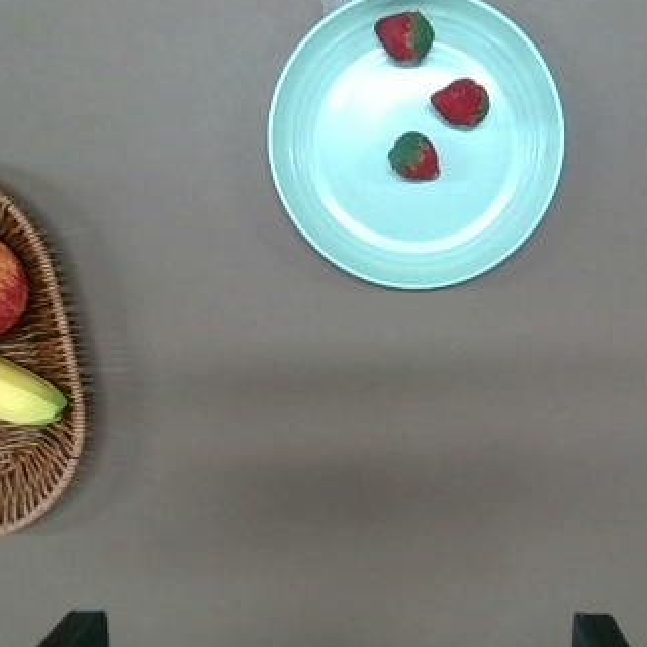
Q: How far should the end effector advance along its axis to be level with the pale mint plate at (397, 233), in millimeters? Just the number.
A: 395
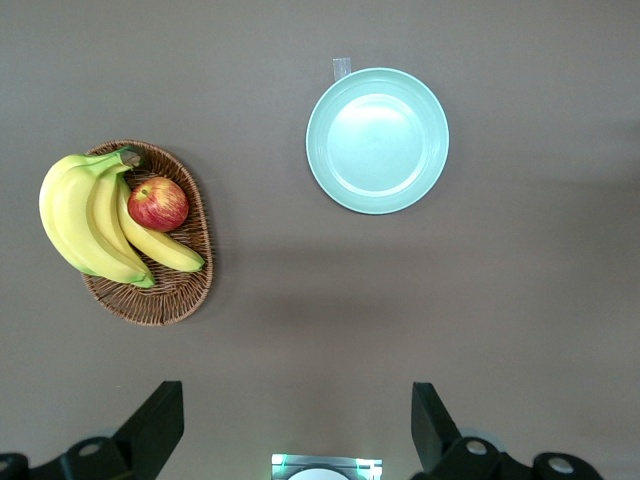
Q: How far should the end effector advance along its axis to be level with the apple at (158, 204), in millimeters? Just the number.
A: 354
